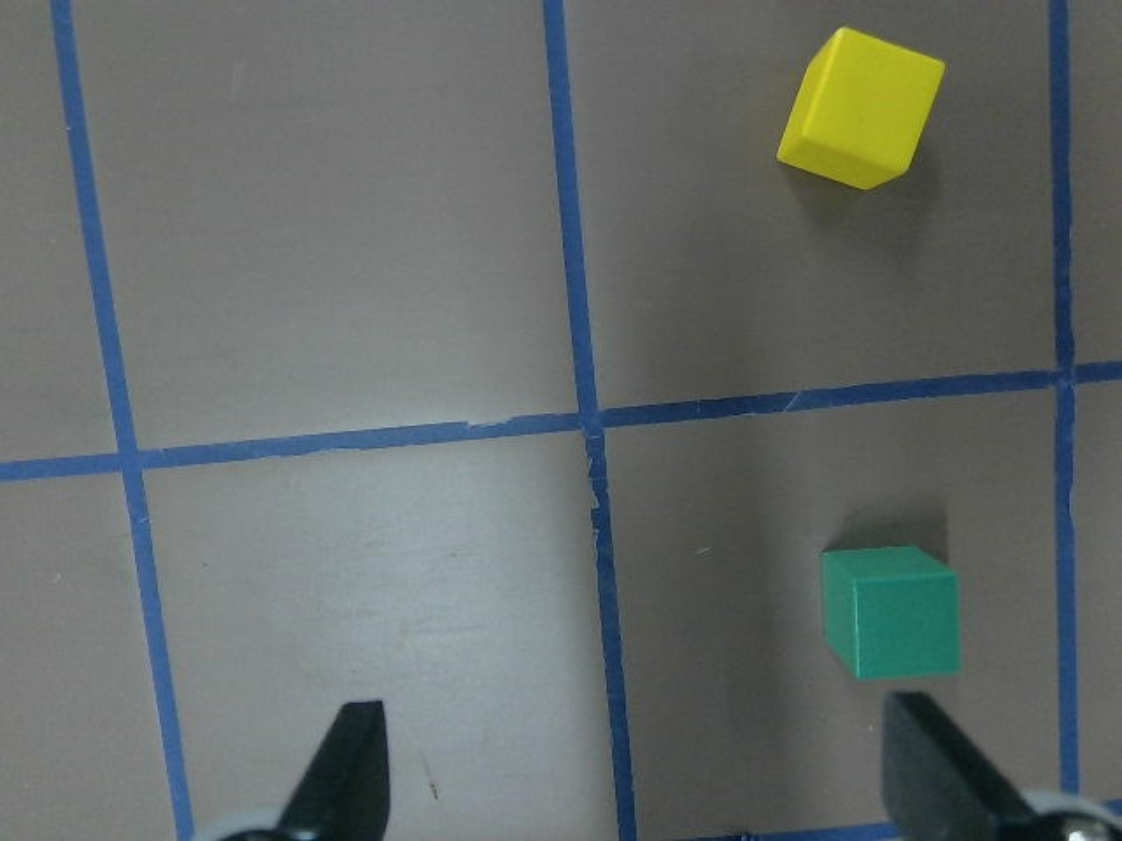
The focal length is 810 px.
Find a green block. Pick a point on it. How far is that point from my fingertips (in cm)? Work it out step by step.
Where the fingertips would meet: at (628, 715), depth ≈ 16.0 cm
Green block: at (889, 600), depth ≈ 37.2 cm
Ahead = object depth − fingertip depth = 37.2 − 16.0 = 21.2 cm
Right of the fingertips ≈ 13.6 cm
Down from the fingertips ≈ 2.3 cm
Distance = √(ahead² + right² + down²) = √(21.2² + 13.6² + 2.3²) = 25.3 cm
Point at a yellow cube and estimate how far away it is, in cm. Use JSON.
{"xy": [866, 91], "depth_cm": 34.8}
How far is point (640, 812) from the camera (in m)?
0.439
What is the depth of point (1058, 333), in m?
0.408
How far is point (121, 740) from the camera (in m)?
0.436
